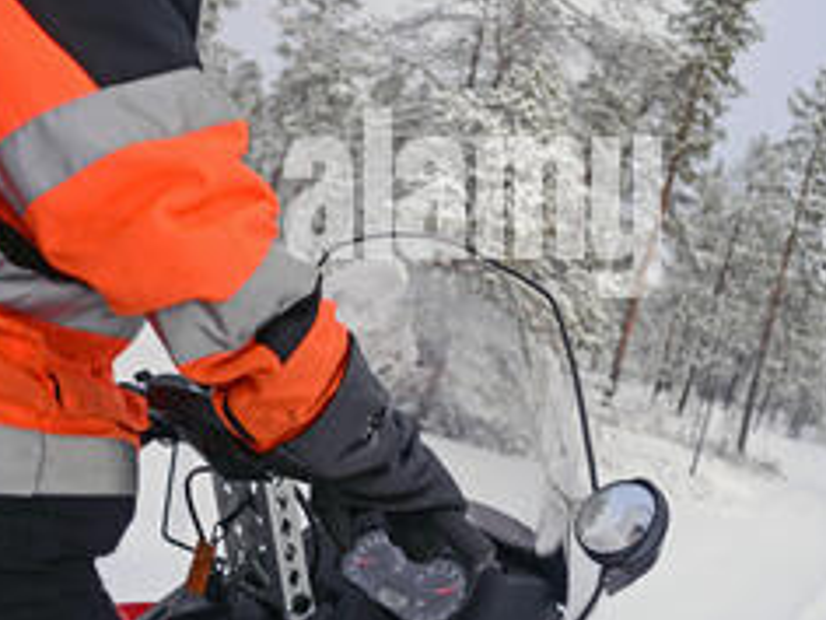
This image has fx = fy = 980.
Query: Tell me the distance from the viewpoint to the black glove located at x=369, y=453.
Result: 96.7 centimeters
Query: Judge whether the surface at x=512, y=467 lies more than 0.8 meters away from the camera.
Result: yes
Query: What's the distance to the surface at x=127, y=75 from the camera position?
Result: 86.5 centimeters
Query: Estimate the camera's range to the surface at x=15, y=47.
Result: 85.2 centimeters
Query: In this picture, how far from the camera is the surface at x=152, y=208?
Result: 86.9 centimeters
